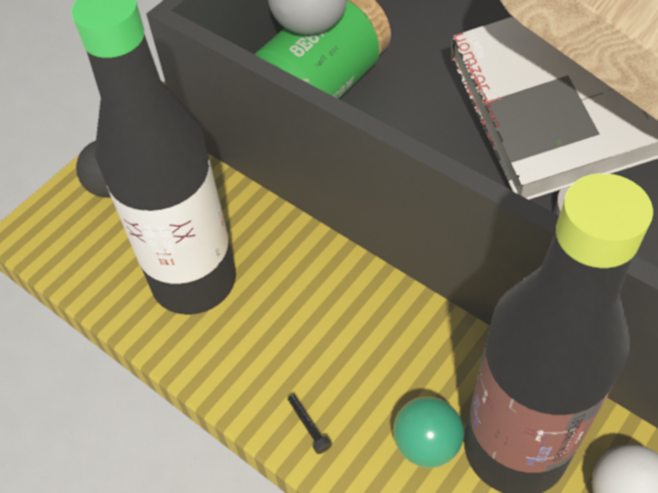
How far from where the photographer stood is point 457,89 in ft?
2.137

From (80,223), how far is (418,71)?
0.944 feet

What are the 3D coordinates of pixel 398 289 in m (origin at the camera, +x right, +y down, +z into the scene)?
(0.046, 0.028, 0.554)

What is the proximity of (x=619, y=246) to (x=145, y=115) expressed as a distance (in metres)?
0.237

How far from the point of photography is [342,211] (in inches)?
21.92

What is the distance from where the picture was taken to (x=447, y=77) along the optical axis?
25.95 inches

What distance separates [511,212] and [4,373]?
1.284 metres

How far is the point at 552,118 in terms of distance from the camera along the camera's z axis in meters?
0.563

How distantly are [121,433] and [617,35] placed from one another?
116.2cm

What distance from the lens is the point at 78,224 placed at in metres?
0.596

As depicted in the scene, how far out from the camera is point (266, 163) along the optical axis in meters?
0.579

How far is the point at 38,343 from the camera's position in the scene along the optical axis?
60.08 inches

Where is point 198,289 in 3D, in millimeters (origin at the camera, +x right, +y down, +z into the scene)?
(-83, 27, 526)

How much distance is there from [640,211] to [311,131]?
0.825ft

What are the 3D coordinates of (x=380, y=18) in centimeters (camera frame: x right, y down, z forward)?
(3.9, -17.2, 62.6)

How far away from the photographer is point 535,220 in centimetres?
43.4

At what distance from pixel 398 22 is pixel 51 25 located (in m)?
1.574

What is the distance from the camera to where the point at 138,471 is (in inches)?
54.30
